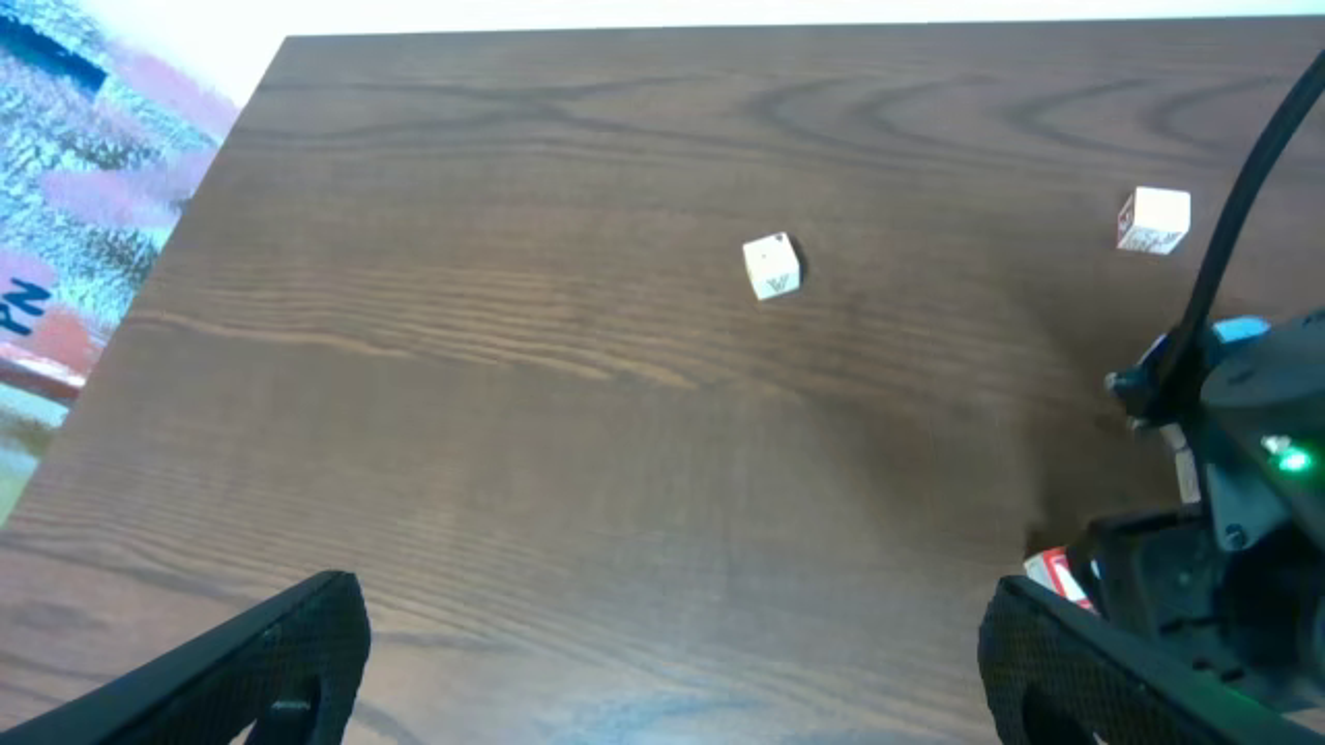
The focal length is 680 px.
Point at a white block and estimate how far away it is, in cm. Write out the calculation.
Position in the image: (1156, 210)
Endpoints: (1150, 250), (1158, 189)
Apparent span = sqrt((1158 - 1150)^2 + (250 - 189)^2) = 62 px
Real span: about 3.8 cm
Distance = focal length * real span / apparent span = 680 * 3.8 / 62 = 41.7 cm
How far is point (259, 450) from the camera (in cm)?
49.5
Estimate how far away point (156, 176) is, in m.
0.833
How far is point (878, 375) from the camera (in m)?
0.436
